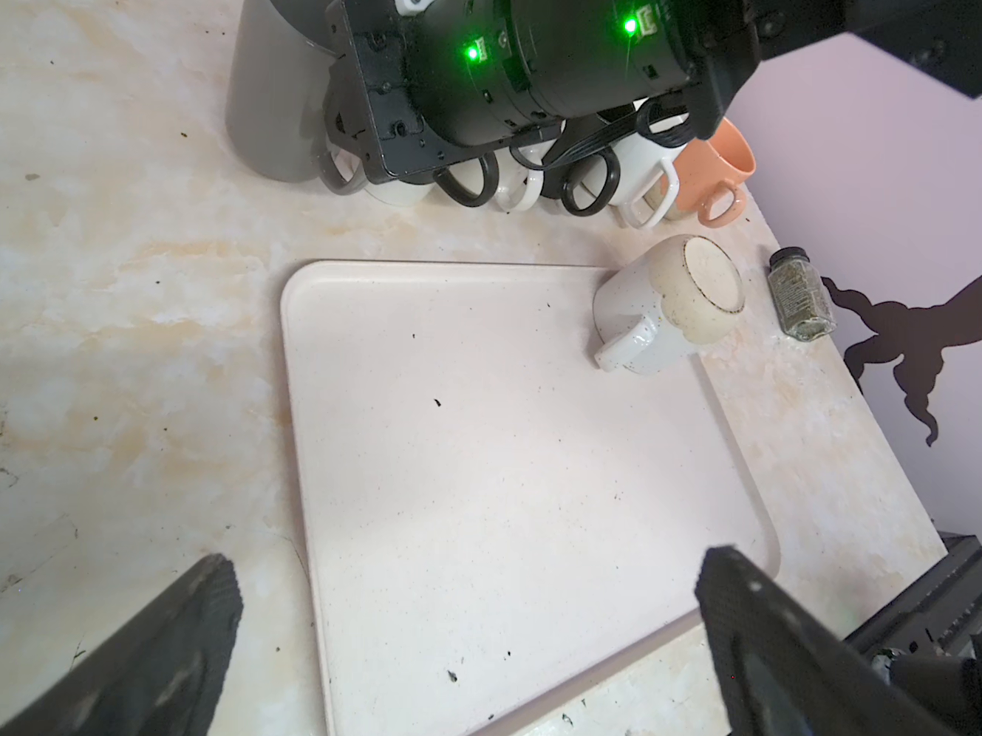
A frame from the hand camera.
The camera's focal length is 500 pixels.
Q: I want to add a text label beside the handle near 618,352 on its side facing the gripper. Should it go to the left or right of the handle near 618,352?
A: Left.
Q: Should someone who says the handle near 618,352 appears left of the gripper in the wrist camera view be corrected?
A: Yes.
